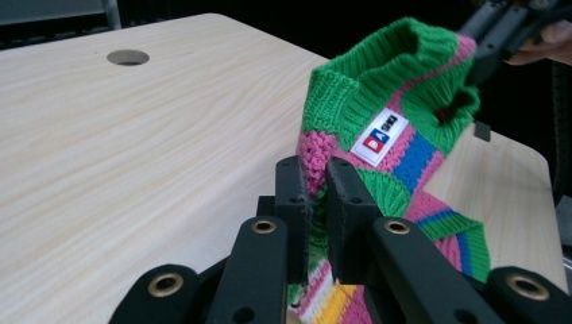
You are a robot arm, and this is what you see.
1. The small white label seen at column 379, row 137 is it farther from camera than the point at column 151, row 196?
nope
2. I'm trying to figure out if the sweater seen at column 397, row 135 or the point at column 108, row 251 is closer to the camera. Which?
the sweater seen at column 397, row 135
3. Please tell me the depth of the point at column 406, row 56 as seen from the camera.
12.1 cm
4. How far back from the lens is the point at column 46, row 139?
25.1 cm
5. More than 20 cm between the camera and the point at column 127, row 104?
yep
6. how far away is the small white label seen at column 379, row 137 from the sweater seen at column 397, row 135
1.0 cm
